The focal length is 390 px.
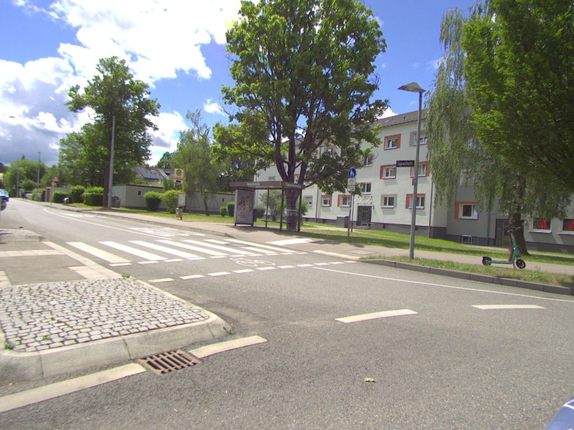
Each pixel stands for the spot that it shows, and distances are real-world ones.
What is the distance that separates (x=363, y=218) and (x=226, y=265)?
3329 cm

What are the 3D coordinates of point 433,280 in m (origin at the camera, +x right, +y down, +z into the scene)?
(3.28, 1.42, 8.96)

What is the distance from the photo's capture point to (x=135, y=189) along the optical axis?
48.3 meters

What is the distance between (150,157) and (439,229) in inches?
1186

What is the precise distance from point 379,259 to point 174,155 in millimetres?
42612

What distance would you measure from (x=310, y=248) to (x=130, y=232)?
753 centimetres

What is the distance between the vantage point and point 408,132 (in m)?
36.4

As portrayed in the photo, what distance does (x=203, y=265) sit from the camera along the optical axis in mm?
9060

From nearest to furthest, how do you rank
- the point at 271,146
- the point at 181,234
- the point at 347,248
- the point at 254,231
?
the point at 347,248 < the point at 181,234 < the point at 254,231 < the point at 271,146

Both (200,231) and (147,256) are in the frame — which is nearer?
(147,256)

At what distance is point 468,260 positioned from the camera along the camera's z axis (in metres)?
12.5

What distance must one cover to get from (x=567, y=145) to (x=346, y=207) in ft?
109

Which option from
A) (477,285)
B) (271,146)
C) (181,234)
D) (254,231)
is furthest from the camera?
(271,146)

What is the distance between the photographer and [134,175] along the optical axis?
199 feet

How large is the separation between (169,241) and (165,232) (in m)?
3.77

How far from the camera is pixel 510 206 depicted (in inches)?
785

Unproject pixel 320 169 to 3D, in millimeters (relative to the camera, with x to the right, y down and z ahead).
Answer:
(2150, -2900, 25761)

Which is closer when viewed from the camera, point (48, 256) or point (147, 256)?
point (48, 256)

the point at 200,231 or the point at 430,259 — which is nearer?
the point at 430,259

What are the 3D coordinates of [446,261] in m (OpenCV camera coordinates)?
(4.44, 1.26, 11.17)

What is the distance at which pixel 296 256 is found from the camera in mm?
11567

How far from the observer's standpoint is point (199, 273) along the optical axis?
8061 mm

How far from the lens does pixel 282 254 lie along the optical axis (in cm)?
1185
